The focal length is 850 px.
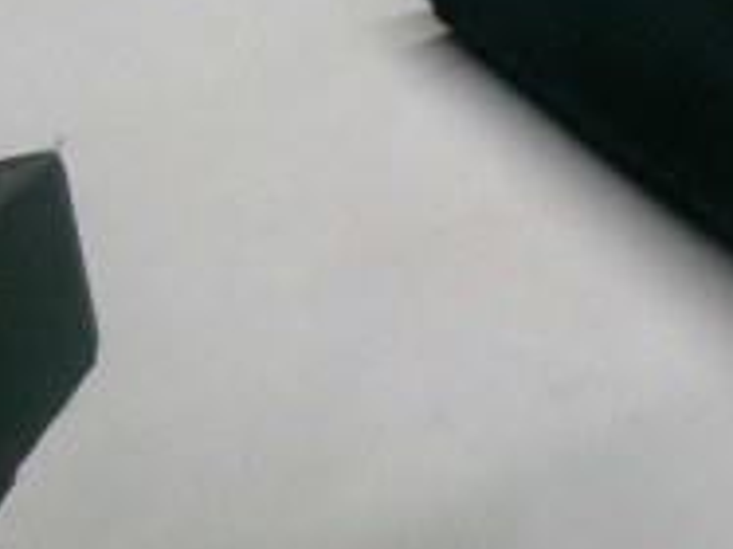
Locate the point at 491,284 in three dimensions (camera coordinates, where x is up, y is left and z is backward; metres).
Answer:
(-0.002, -0.030, -0.202)

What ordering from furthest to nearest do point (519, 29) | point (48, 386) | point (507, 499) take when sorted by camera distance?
point (519, 29) → point (507, 499) → point (48, 386)

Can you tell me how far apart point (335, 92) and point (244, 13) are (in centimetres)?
5.4

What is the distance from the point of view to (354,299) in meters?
0.20

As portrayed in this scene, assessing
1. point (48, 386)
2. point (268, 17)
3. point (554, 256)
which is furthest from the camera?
point (268, 17)

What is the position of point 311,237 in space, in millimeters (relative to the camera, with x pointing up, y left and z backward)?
(10, 13, -219)

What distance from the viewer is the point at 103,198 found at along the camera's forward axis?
23.1 centimetres

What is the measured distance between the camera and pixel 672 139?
0.723ft

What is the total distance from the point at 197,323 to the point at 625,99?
5.05 inches

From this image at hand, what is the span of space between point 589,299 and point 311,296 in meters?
0.07

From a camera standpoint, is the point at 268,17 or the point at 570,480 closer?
the point at 570,480

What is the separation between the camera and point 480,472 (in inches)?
6.63

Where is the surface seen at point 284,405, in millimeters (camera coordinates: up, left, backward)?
(-28, 17, -185)

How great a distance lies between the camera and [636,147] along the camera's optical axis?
22.6cm

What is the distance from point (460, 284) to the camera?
203mm

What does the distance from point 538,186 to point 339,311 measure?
0.07 metres

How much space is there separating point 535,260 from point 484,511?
0.07 metres

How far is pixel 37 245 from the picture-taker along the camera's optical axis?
0.08 m

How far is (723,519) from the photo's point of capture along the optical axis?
0.525 ft

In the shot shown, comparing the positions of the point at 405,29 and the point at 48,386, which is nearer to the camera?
the point at 48,386

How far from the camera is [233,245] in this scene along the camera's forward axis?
21.9cm

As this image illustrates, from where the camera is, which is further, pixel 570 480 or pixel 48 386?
pixel 570 480

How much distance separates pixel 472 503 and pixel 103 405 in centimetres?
8.1
